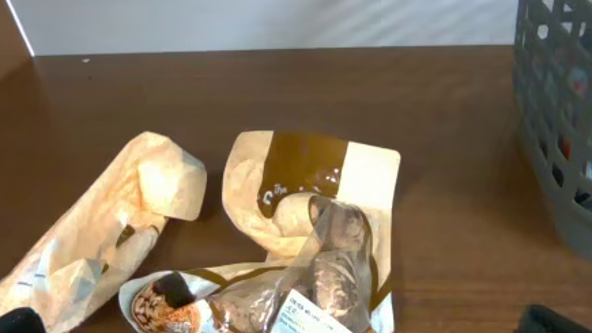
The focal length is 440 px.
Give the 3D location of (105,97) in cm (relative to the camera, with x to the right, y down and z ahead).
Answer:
(-23.8, -8.7, 55.2)

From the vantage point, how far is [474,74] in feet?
1.684

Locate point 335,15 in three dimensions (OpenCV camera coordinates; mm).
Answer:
(52, -199, 586)

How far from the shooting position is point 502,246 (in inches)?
11.97

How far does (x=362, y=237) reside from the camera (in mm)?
289

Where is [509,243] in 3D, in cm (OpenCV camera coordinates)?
(14.9, 5.4, 30.5)

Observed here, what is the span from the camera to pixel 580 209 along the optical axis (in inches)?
10.74

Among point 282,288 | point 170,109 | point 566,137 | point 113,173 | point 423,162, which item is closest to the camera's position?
point 282,288

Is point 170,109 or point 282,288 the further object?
point 170,109

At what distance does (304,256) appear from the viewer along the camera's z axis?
25.1 centimetres

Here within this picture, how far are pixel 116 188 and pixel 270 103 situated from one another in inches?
8.45

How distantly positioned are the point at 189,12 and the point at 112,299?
1.443ft

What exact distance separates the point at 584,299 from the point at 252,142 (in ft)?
0.772

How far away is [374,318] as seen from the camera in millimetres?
255

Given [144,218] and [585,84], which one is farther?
[144,218]

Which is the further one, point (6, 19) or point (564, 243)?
point (6, 19)

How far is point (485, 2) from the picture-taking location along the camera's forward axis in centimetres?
54.8

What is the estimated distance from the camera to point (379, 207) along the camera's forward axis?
32.8cm

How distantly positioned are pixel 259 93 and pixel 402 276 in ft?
0.989

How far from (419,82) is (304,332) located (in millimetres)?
366

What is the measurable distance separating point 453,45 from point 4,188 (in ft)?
1.777

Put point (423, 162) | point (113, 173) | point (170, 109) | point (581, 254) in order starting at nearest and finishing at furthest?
point (581, 254) → point (113, 173) → point (423, 162) → point (170, 109)

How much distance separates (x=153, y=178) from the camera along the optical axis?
1.094ft
